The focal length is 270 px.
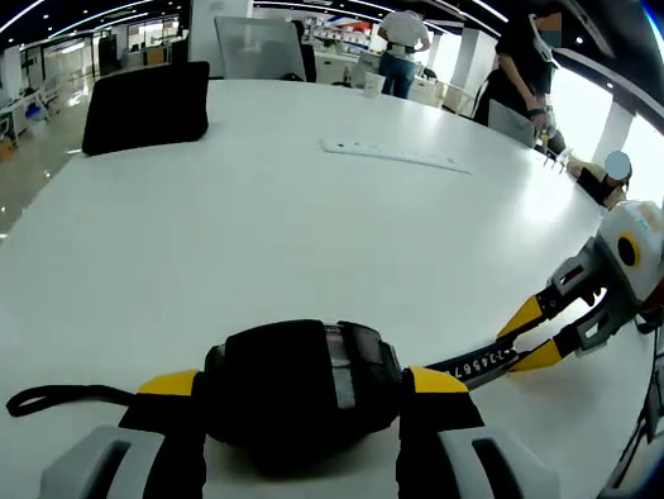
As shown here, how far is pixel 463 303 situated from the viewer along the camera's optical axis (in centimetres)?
22.8

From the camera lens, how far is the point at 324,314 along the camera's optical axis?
7.61 inches

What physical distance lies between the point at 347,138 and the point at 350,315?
14.22 inches

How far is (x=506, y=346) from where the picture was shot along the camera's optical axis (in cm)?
18.5

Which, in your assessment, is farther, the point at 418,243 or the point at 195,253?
the point at 418,243

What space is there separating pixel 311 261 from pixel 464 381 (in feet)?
0.523

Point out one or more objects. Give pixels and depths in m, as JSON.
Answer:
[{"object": "blade", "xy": [479, 362], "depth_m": 0.172}, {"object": "black tape measure case", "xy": [304, 389], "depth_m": 0.074}]

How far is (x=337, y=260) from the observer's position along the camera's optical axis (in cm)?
23.6

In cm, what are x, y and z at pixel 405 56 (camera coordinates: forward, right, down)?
(175.3, 65.7, -161.4)

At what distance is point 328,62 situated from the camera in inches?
93.70

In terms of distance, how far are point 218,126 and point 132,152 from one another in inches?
6.50

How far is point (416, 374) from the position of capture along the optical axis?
9.8cm

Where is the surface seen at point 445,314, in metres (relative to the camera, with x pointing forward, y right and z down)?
(0.215, 0.101, 0.057)

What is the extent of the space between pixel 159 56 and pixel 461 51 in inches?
242.21

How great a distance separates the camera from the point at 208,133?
1.270 feet

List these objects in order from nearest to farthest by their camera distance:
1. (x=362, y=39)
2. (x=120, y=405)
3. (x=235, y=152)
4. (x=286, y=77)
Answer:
(x=120, y=405) → (x=235, y=152) → (x=286, y=77) → (x=362, y=39)

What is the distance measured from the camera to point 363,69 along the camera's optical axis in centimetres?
234.0

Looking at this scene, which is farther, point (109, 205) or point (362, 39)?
point (362, 39)
